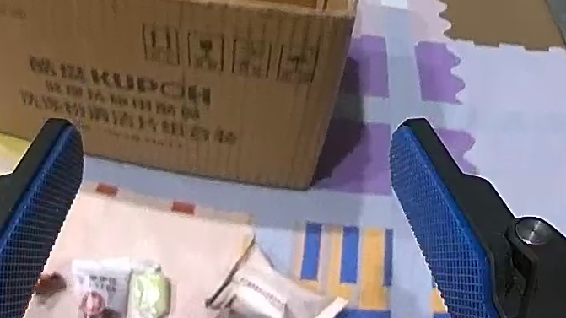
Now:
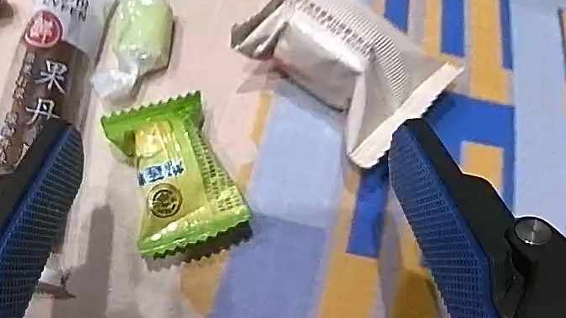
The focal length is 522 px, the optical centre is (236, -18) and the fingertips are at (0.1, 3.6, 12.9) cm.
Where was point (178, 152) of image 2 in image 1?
out of view
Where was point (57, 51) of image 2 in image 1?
[103, 314]
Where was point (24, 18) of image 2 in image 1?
[76, 293]
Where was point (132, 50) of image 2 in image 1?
[147, 308]
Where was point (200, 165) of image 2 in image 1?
out of view
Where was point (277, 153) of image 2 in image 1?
out of view
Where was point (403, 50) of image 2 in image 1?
[306, 300]
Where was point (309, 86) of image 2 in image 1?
out of view
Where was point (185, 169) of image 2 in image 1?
out of view
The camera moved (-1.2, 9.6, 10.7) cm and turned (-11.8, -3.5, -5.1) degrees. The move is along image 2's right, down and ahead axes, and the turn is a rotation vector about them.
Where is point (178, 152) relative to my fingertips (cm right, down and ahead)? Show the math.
In image 1: out of view, so can't triangulate
Depth by eye: about 13.8 cm
Right of the camera: about -1.6 cm
Down from the camera: about 4.7 cm
Offset = (right, down, depth) - fingertips = (-1.6, 4.7, 13.8) - (0.1, 3.6, 12.9) = (-1.7, 1.1, 0.9) cm
Between the fingers? maybe
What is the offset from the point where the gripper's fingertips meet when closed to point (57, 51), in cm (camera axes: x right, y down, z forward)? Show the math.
In image 1: (103, 314)
Lens distortion: too large to triangulate
Depth by eye: about 15.4 cm
Right of the camera: about -5.5 cm
Down from the camera: about 2.1 cm
Offset = (right, down, depth) - fingertips = (-5.5, 2.1, 15.4) - (0.1, 3.6, 12.9) = (-5.6, -1.5, 2.5) cm
Between the fingers? no
